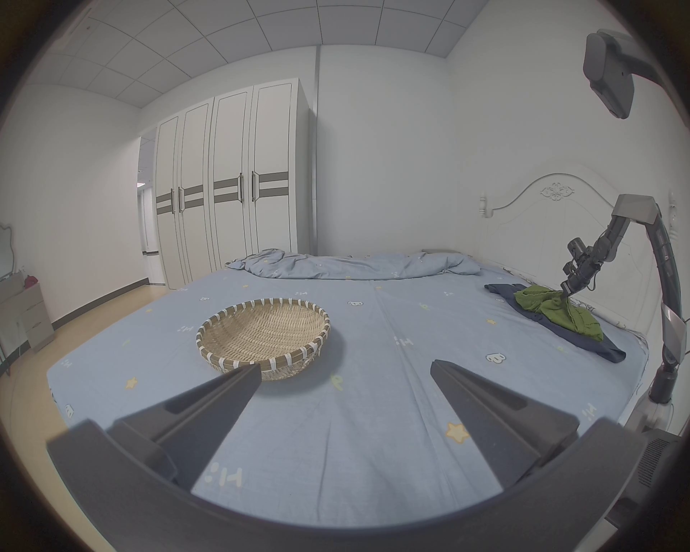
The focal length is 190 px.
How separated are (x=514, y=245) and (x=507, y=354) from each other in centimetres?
107.1

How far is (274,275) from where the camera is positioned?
915 millimetres

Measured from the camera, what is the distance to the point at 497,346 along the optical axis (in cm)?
37.2

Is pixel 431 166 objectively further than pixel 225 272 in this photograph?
Yes

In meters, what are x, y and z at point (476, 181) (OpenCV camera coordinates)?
(1.180, -0.859, 1.360)

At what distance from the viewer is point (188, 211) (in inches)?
51.23

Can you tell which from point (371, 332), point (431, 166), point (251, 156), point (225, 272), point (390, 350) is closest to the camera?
point (390, 350)

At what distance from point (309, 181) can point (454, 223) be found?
1.623 metres

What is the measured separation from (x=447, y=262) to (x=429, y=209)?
1.030m

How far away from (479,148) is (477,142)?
0.077m

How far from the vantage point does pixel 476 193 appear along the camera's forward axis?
1.384 meters

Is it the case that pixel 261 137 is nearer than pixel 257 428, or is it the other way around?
pixel 257 428

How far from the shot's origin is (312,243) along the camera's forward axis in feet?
6.252

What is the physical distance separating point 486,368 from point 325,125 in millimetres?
2187

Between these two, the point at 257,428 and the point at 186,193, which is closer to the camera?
the point at 257,428

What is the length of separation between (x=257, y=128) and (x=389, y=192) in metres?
1.335

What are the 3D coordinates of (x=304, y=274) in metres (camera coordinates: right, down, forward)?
(-0.208, -0.013, 0.920)

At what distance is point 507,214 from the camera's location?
1.020 metres

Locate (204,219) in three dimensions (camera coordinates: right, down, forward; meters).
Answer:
(-1.225, -0.498, 1.328)

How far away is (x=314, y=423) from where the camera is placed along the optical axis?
22.8 centimetres

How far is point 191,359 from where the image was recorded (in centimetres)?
32.4

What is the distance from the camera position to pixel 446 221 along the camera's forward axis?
1844mm

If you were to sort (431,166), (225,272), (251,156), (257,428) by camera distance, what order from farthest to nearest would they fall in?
(431,166) > (251,156) > (225,272) > (257,428)
